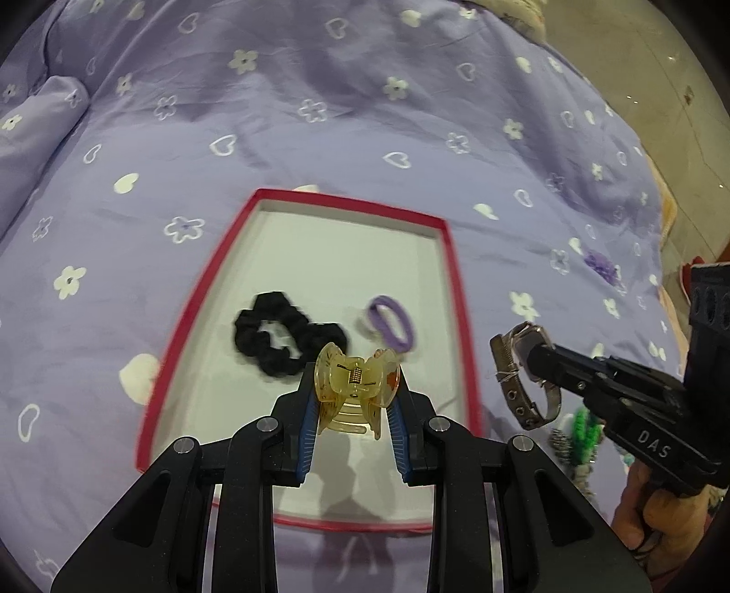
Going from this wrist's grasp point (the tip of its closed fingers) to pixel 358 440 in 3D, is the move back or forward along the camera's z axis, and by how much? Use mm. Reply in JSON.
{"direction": "forward", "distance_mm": 40}

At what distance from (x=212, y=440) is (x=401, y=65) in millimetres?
533

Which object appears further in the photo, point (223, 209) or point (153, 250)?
point (223, 209)

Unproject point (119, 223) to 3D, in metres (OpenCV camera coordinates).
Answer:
(-0.256, -0.084, 0.222)

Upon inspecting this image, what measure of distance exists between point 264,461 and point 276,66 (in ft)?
1.512

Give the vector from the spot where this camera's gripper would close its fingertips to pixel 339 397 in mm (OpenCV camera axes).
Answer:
(-4, 0, -34)

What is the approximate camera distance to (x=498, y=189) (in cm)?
39.2

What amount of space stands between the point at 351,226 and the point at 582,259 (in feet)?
1.408

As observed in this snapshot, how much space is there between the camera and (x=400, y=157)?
0.360 m

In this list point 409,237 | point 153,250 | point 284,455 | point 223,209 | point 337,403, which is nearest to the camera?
point 284,455

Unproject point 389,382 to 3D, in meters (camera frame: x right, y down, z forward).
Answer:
(0.014, 0.031, 0.103)

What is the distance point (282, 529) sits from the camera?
0.126 meters

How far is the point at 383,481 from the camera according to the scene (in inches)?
6.11

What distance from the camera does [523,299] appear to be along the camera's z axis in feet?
0.918

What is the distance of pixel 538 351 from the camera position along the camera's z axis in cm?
13.0

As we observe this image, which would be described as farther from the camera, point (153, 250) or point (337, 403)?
point (153, 250)

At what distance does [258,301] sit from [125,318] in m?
0.121

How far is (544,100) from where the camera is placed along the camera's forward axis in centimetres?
34.6

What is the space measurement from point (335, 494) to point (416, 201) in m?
0.317

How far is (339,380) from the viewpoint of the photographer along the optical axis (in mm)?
100

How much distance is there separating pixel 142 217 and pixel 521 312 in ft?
1.400

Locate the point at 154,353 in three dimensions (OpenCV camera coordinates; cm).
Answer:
(-14.8, 4.0, 17.1)

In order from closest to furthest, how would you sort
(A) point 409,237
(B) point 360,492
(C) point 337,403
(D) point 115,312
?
1. (C) point 337,403
2. (B) point 360,492
3. (D) point 115,312
4. (A) point 409,237

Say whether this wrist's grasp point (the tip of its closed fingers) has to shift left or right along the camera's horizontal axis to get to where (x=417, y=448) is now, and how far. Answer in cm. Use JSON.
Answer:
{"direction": "right", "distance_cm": 1.9}

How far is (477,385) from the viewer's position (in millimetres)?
179

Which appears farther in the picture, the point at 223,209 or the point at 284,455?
the point at 223,209

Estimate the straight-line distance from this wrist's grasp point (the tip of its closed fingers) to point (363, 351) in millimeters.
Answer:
83
